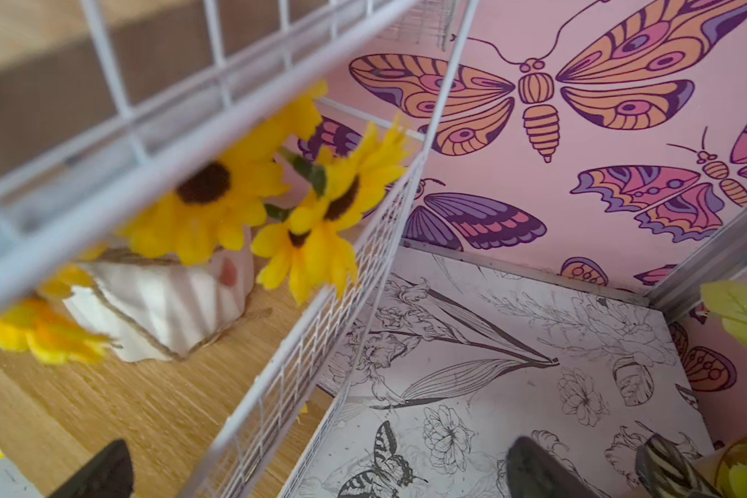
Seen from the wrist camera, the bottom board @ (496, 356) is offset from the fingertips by 219 millimetres right.
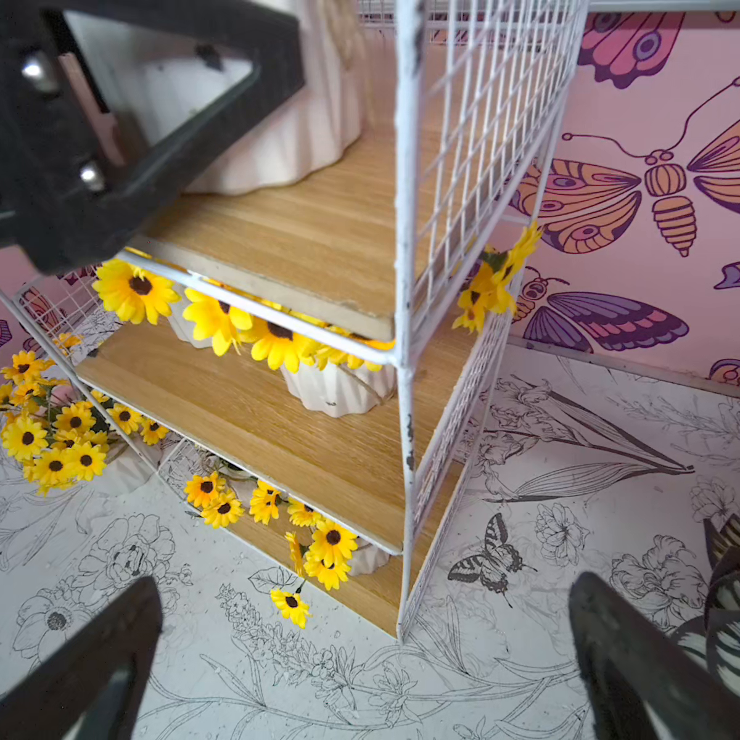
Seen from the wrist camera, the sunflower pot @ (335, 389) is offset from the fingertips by 19 millimetres left.
